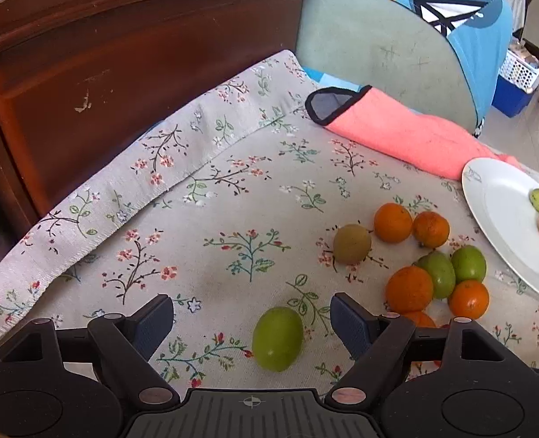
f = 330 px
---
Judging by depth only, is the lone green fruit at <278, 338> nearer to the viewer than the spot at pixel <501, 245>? Yep.
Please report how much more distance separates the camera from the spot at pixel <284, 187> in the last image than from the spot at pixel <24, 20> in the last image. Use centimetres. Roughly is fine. 16
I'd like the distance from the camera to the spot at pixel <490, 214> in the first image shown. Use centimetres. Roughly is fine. 28
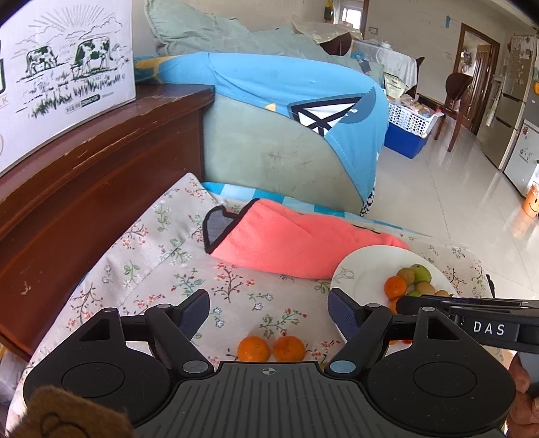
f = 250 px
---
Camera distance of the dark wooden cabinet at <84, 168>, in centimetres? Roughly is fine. 20
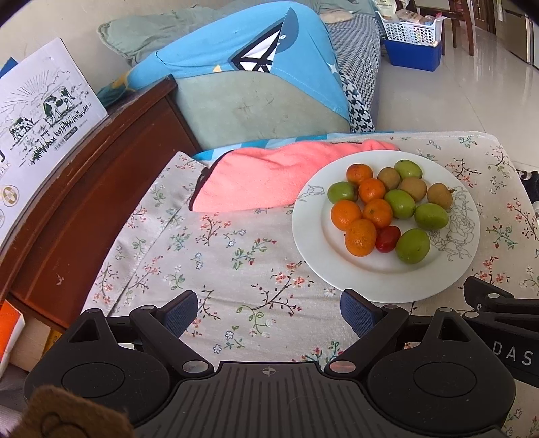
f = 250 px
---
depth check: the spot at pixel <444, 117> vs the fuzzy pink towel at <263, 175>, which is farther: spot at pixel <444, 117>
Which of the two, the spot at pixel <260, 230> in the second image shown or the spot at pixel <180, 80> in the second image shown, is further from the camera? spot at pixel <180, 80> in the second image shown
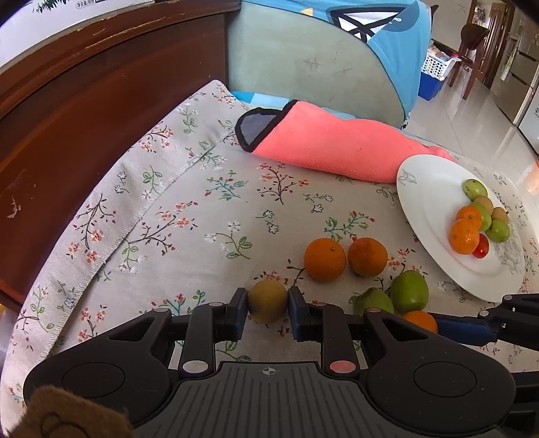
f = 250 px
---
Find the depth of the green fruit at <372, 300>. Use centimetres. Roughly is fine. 15
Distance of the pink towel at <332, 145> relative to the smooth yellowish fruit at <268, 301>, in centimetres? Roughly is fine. 19
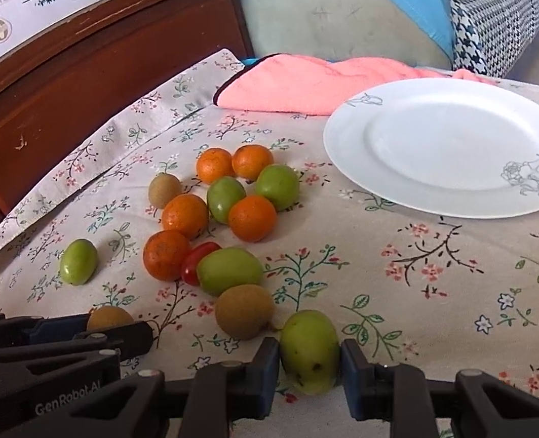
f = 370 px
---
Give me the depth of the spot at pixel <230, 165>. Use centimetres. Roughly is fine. 30
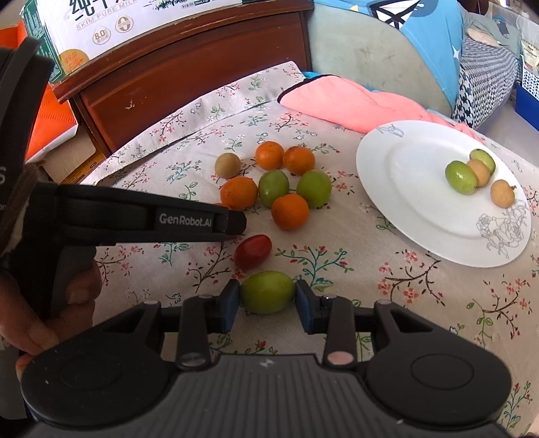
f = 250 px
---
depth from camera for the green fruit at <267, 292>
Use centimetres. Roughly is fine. 13
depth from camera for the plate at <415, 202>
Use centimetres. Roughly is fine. 19
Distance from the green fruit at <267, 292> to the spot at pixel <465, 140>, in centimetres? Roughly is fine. 30
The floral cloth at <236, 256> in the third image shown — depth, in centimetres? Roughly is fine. 29
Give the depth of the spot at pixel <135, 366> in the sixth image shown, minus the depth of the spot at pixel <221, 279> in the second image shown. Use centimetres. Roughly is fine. -25
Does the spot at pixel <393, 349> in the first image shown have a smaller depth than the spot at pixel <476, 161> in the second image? Yep.
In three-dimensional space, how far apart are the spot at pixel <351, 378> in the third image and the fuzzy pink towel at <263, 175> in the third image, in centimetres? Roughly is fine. 29
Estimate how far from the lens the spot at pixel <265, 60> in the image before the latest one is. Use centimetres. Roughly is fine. 42
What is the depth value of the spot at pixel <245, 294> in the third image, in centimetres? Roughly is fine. 25
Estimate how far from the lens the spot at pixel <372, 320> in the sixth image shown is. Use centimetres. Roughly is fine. 9
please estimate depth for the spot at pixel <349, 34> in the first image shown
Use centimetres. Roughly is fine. 44
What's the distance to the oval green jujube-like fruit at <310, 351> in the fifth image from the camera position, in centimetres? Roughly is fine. 13
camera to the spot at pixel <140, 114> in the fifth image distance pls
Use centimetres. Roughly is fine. 44
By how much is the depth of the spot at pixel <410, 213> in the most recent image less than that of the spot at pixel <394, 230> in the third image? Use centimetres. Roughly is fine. 3
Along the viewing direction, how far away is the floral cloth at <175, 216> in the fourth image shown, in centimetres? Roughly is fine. 22
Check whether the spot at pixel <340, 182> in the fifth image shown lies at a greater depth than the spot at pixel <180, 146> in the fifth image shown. Nope.
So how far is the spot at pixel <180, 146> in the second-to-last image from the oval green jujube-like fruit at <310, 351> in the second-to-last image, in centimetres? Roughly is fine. 30
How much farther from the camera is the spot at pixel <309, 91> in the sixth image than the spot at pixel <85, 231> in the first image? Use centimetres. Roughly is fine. 12
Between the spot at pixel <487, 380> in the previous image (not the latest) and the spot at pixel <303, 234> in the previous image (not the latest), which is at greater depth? spot at pixel <303, 234> in the previous image (not the latest)
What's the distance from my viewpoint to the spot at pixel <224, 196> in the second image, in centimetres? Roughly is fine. 44
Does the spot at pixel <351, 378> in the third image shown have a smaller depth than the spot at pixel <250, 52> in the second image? Yep.
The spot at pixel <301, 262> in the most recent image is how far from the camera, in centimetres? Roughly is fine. 19
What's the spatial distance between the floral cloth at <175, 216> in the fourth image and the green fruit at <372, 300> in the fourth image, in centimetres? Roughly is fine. 17
